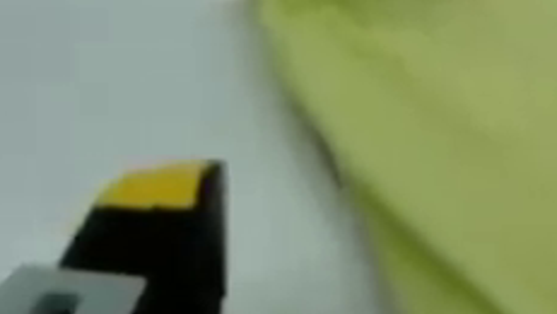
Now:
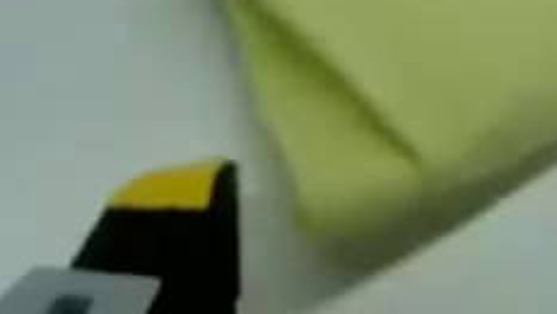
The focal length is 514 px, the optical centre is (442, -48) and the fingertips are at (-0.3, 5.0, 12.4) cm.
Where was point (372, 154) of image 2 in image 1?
out of view
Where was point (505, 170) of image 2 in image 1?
out of view
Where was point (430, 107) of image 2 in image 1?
[541, 291]
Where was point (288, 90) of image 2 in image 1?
[424, 295]
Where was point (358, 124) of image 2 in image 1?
out of view
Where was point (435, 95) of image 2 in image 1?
[546, 287]
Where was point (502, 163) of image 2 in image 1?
out of view
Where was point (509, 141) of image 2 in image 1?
out of view
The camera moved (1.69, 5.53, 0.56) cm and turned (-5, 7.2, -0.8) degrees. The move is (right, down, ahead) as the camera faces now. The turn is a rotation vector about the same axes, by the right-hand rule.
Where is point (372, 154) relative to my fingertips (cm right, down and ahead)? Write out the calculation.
Same point in image 1: out of view, so can't triangulate
Depth by eye ≈ 12.8 cm
Right of the camera ≈ -1.8 cm
Down from the camera ≈ 5.4 cm
Offset = (right, down, depth) − fingertips = (-1.8, 5.4, 12.8) − (-0.3, 5.0, 12.4) = (-1.5, 0.4, 0.4) cm
Between the fingers? yes
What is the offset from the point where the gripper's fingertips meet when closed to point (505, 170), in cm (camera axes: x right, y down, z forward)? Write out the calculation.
Same point in image 1: out of view, so can't triangulate
Depth by eye ≈ 15.6 cm
Right of the camera ≈ 2.0 cm
Down from the camera ≈ 7.1 cm
Offset = (right, down, depth) − fingertips = (2.0, 7.1, 15.6) − (-0.3, 5.0, 12.4) = (2.3, 2.1, 3.2) cm
Between the fingers? no
